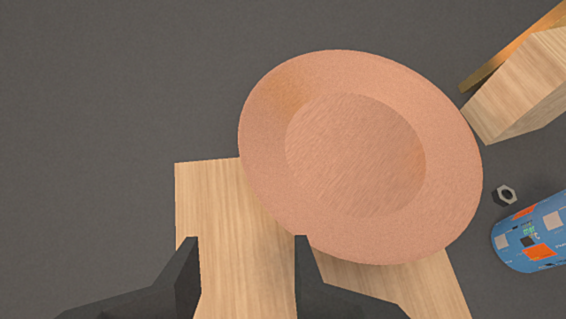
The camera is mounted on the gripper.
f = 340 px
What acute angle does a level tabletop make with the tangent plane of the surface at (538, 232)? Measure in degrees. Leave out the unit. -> 90
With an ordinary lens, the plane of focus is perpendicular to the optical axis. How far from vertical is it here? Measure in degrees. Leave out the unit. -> 60
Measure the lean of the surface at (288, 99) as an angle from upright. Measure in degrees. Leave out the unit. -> 68
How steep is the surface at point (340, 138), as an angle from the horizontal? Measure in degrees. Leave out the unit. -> 0
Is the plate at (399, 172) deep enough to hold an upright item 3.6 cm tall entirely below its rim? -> No
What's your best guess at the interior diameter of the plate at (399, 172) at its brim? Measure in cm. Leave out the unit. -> 25.7
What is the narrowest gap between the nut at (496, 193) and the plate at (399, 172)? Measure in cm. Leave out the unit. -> 2.8
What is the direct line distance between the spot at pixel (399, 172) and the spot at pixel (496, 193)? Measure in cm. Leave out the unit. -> 10.4
